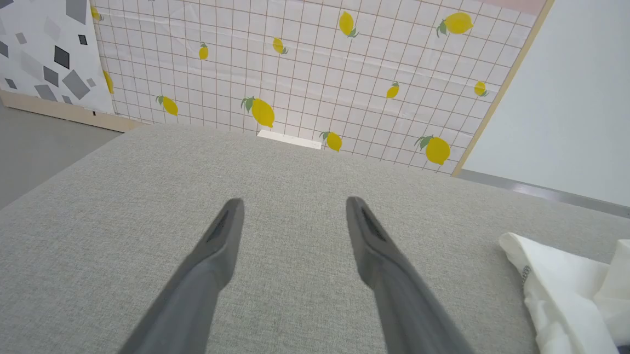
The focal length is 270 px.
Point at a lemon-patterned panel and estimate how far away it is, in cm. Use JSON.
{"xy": [318, 64], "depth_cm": 81.4}
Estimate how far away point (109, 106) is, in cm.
103.1
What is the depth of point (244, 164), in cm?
36.0
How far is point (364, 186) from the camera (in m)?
0.345
